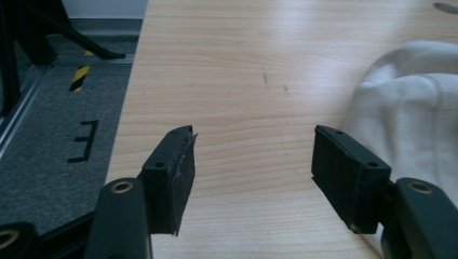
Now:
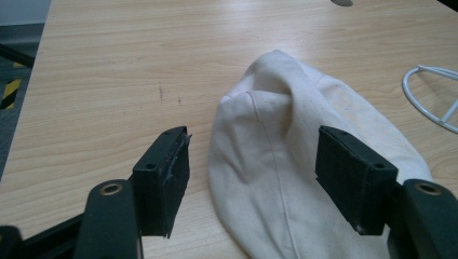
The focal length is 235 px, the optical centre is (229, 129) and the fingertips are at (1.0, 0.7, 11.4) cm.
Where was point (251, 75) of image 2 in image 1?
[388, 64]
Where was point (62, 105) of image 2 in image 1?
[167, 77]
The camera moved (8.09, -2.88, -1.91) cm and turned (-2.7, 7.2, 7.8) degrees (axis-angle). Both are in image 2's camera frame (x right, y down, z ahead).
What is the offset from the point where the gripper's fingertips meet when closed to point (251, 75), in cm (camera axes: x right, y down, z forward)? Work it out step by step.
In image 1: (388, 64)
Lens distortion: small
With the camera's turn undone = (388, 64) rotated by (2.7, -7.2, -7.8) degrees = (340, 39)
Disparity in x = 340 - 251 = 89 px
Pixels from centre = 340 - 229 = 111 px
Depth = (focal length * move right - pixels from centre * move ahead) / disparity = (235 * 8.09 - 111 * (-1.91)) / 89 = (1901.15 - (-212.01)) / 89 = 2113.16 / 89 = 23.7 cm
Right of the camera = (x - centre x) * depth / focal length = (251 - 229) * 23.7 / 235 = 2.2 cm
Down from the camera = (y - centre y) * depth / focal length = (75 - 129) * 23.7 / 235 = -5.4 cm
From the fingertips = (right, down, depth) - fingertips = (2.2, -5.4, 23.7) - (1.0, 0.7, 11.4) = (1.2, -6.1, 12.3) cm
Between the fingers? no
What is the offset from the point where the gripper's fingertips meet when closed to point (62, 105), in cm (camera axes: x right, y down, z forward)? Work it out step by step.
In image 1: (167, 77)
Lens distortion: small
With the camera's turn undone = (167, 77) rotated by (2.7, -7.2, -7.8) degrees = (126, 74)
Disparity in x = 126 - 62 = 64 px
Pixels from centre = 126 - 229 = -103 px
Depth = (focal length * move right - pixels from centre * move ahead) / disparity = (235 * 8.09 - (-103) * (-1.91)) / 64 = (1901.15 - 196.73) / 64 = 1704.42 / 64 = 26.6 cm
Right of the camera: about -19.1 cm
Down from the camera: about -2.8 cm
From the fingertips = (right, down, depth) - fingertips = (-19.1, -2.8, 26.6) - (1.0, 0.7, 11.4) = (-20.1, -3.5, 15.2) cm
Between the fingers? no
